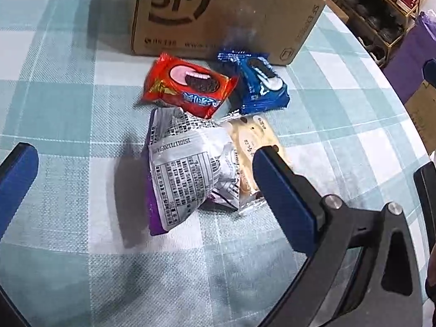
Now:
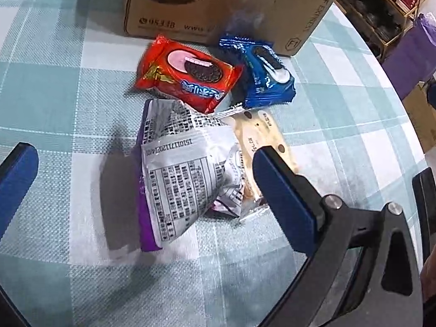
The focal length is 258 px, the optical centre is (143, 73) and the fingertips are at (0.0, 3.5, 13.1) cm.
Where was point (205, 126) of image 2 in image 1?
[201, 127]
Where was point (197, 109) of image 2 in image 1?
[197, 116]
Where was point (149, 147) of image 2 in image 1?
[155, 147]
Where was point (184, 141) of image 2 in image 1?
[184, 140]
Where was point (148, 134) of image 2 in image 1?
[154, 136]
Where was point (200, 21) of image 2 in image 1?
[199, 39]
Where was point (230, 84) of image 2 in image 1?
[226, 94]
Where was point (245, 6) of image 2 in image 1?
[239, 22]
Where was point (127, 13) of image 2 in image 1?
[133, 35]
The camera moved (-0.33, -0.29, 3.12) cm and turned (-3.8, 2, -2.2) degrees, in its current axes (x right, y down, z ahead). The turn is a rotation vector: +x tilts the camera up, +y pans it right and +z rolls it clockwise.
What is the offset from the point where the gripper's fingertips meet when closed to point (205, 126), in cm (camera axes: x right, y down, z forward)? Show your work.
In image 1: (201, 127)
Lens distortion: small
Corrected for the turn = (201, 127) rotated by (3.8, -2, 2.2) degrees = (189, 111)
Parallax in x = 189 - 205 = -16 px
Pixels from centre = 189 - 143 = 46 px
Depth = (focal length * move right - pixels from centre * move ahead) / parallax = (258 * (-0.33) - 46 * 3.12) / (-16) = (-85.14 - 143.52) / (-16) = -228.66 / (-16) = 14.3 cm
Right of the camera ~ 3.5 cm
Down from the camera ~ 3.1 cm
Offset = (right, down, depth) - fingertips = (3.5, 3.1, 14.3) - (0.0, 3.5, 13.1) = (3.5, -0.4, 1.2) cm
Between the fingers? maybe
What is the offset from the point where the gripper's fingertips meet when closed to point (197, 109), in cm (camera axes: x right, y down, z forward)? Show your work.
In image 1: (197, 116)
Lens distortion: small
Corrected for the turn = (197, 116) rotated by (3.8, -2, 2.2) degrees = (186, 100)
Parallax in x = 186 - 197 = -11 px
Pixels from centre = 186 - 143 = 43 px
Depth = (focal length * move right - pixels from centre * move ahead) / parallax = (258 * (-0.33) - 43 * 3.12) / (-11) = (-85.14 - 134.16) / (-11) = -219.3 / (-11) = 19.9 cm
Right of the camera = (x - centre x) * depth / focal length = (197 - 143) * 19.9 / 258 = 4.2 cm
Down from the camera = (y - centre y) * depth / focal length = (109 - 73) * 19.9 / 258 = 2.8 cm
Offset = (right, down, depth) - fingertips = (4.2, 2.8, 19.9) - (0.0, 3.5, 13.1) = (4.2, -0.7, 6.8) cm
Between the fingers? no
